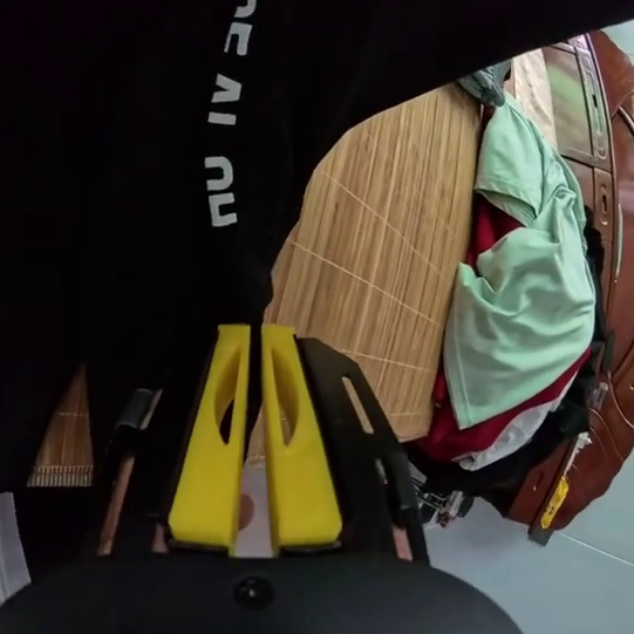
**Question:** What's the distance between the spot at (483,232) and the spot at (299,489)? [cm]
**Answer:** 45.1 cm

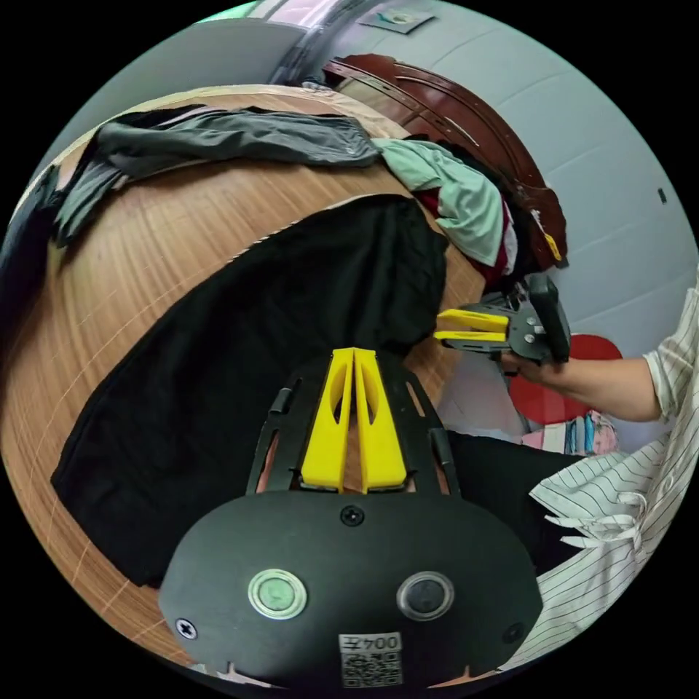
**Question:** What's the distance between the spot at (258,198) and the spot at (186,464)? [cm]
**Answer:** 31.9 cm

